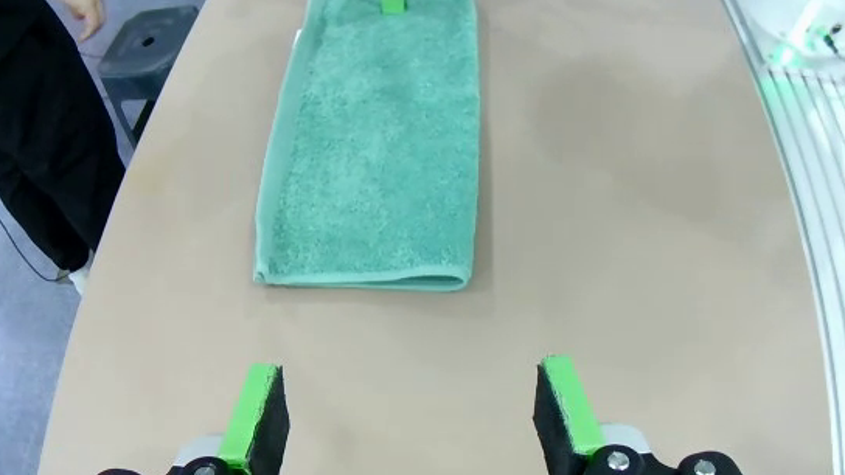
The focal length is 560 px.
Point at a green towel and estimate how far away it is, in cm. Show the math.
Location: (370, 174)
Edge pixels: (273, 127), (478, 134)
Apparent size = sqrt((478 - 273)^2 + (134 - 127)^2) = 205 px
True size ≈ 17.2 cm
Depth = focal length * true size / apparent size = 560 * 17.2 / 205 = 47.0 cm
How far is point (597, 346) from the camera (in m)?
0.367
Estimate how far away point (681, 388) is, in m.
0.345
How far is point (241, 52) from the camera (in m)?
0.548
